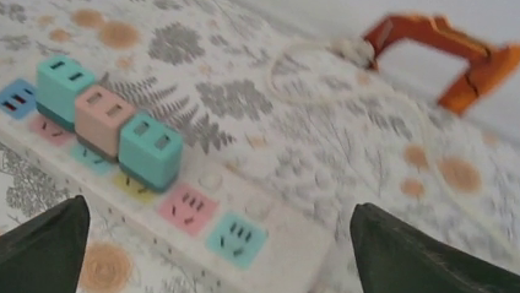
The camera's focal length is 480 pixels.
Query: Suppose a toss meant for the white power strip hit the plug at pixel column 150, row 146 instead. Did it go wide to the left or right of the target, as seen by the camera?
Result: left
Query: To get the white power strip sliding toward the plug, which side of it do I hit, right or left, camera view?
Result: right
Query: Moving your eyes downward from the top of the picture, which do you hit first: the plug or the white power strip?
Result: the plug
Query: If the image is revealed gradually from the bottom up, which of the white power strip or the plug appears first?
Result: the white power strip
